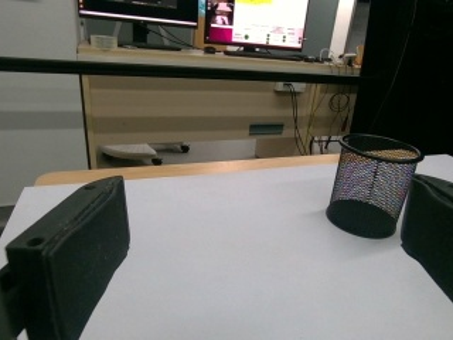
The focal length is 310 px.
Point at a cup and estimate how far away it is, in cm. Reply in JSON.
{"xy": [378, 159], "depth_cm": 30.9}
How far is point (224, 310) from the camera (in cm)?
23.2
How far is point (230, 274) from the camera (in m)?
0.27
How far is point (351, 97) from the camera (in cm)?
179.4
